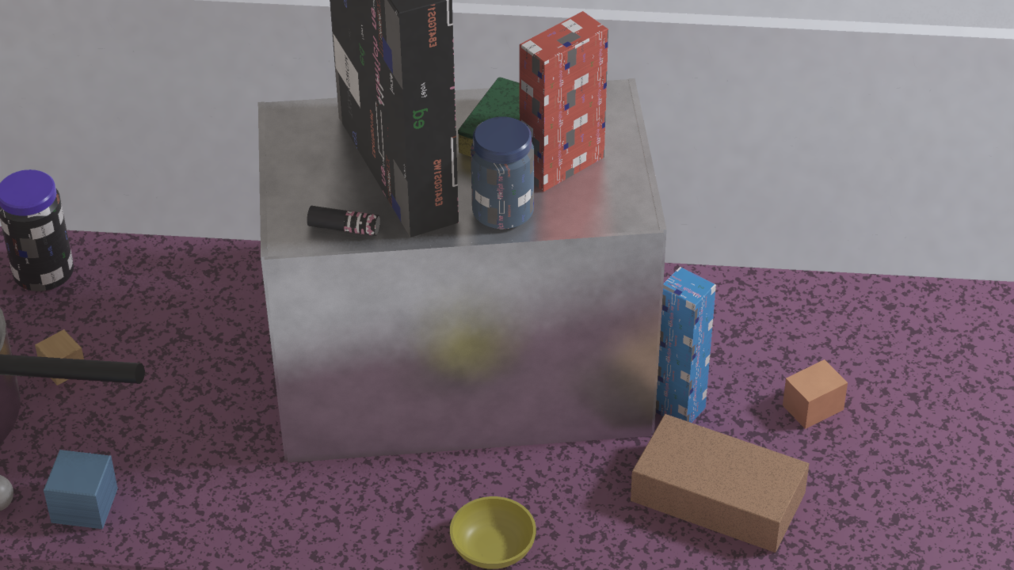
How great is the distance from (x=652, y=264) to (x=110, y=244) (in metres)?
0.743

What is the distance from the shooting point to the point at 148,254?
2620mm

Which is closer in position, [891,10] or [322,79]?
[322,79]

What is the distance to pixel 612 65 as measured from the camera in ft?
9.180

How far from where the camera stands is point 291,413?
2.332m

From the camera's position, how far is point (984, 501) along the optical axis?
2.341 metres

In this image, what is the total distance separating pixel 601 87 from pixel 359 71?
9.55 inches

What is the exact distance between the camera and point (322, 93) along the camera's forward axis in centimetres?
287.2

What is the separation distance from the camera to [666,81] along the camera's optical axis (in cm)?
280.9

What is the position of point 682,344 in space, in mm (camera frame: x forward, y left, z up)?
(2333, -186, -63)

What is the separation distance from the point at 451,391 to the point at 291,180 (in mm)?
284

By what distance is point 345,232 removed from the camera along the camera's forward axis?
219.8 centimetres

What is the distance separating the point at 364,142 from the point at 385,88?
14.8 cm

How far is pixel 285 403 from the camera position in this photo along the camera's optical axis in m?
2.320

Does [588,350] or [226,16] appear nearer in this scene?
[588,350]

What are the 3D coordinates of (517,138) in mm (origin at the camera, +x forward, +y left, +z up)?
(2141, -10, 142)

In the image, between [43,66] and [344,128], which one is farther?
[43,66]
